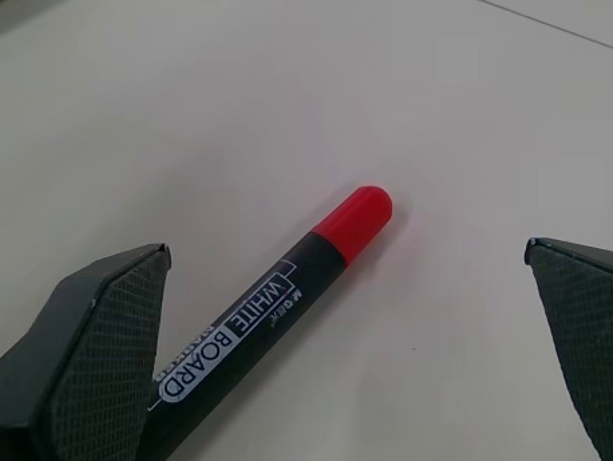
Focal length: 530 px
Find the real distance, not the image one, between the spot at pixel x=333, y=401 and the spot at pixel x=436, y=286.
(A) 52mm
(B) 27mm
A
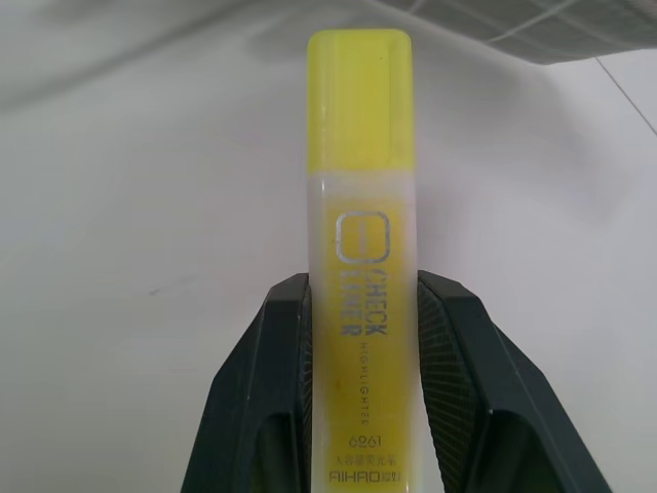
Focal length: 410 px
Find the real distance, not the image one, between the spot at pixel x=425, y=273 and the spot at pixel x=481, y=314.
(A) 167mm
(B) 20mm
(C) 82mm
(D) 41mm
B
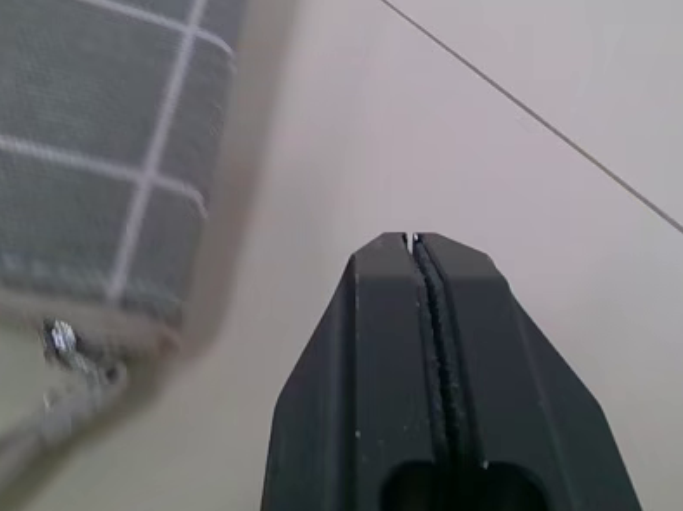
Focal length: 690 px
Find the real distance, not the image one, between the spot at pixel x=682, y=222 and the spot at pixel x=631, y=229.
17mm.
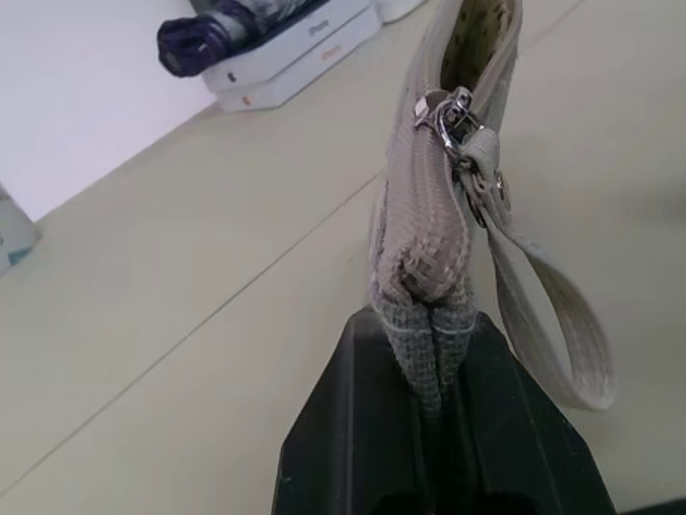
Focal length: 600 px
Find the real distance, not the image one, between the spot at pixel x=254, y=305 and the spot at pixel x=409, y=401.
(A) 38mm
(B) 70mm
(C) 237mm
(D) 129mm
C
